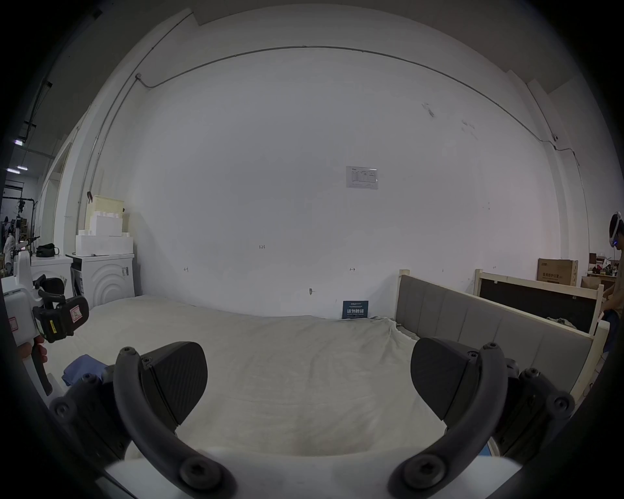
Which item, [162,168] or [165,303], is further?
[162,168]

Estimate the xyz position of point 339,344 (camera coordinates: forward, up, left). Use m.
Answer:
(0.802, -0.450, -0.128)

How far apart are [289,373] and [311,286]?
2.223 feet

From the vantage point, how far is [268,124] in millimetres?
1201

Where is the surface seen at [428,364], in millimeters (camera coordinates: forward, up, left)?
(66, -55, -56)

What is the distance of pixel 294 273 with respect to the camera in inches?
47.79

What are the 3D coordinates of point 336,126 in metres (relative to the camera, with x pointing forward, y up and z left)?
(1.196, 0.940, -0.186)

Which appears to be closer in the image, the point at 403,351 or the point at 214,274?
the point at 403,351

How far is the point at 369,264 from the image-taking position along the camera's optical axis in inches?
47.58

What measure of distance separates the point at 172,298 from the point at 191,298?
0.220 m

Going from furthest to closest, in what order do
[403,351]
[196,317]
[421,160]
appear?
[421,160] → [196,317] → [403,351]

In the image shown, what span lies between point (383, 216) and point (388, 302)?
1.982ft

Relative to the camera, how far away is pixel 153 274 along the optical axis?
4.039 ft

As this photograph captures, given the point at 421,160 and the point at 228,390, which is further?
the point at 421,160

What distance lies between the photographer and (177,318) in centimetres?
88.1

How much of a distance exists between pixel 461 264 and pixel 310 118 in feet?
5.528

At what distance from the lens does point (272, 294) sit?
121.4cm

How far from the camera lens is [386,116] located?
1189mm

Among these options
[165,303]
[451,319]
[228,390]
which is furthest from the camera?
[165,303]

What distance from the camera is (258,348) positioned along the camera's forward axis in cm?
72.7

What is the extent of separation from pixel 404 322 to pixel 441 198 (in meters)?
1.000

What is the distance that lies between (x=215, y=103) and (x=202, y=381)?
6.588ft

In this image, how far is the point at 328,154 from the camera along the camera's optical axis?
3.945ft
